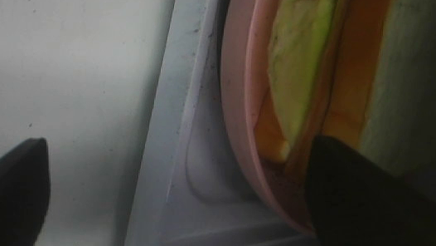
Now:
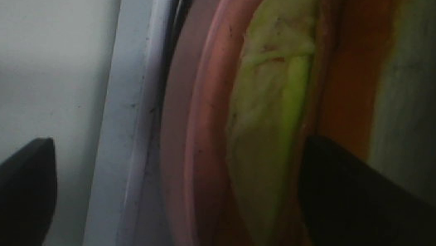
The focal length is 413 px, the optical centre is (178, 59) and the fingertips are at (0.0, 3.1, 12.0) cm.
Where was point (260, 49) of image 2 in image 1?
out of view
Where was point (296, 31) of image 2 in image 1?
out of view
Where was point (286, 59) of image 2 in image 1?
out of view
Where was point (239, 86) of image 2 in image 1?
[281, 15]
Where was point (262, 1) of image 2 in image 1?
out of view
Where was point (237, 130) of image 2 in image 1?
[277, 49]
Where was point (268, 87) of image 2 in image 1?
[302, 19]
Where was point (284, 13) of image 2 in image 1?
out of view
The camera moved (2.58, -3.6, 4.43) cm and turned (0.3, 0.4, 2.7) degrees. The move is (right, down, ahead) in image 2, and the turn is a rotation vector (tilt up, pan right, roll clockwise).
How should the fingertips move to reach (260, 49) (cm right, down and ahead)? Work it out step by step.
Same point in image 1: out of view, so can't triangulate
Depth by eye: about 16.8 cm
Right of the camera = (x - centre x) * depth / focal length = (260 - 178) * 16.8 / 413 = 3.3 cm
Down from the camera = (y - centre y) * depth / focal length = (49 - 59) * 16.8 / 413 = -0.4 cm
Offset = (right, down, depth) - fingertips = (3.3, -0.4, 16.8) - (0.0, 3.1, 12.0) = (3.3, -3.5, 4.8) cm
Would the fingertips close on that exact spot? no
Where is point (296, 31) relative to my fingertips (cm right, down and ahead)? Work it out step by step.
Same point in image 1: out of view, so can't triangulate
Depth by eye: about 16.9 cm
Right of the camera = (x - centre x) * depth / focal length = (296 - 178) * 16.9 / 413 = 4.8 cm
Down from the camera = (y - centre y) * depth / focal length = (31 - 59) * 16.9 / 413 = -1.1 cm
Offset = (right, down, depth) - fingertips = (4.8, -1.1, 16.9) - (0.0, 3.1, 12.0) = (4.8, -4.2, 4.9) cm
Would the fingertips close on that exact spot? no
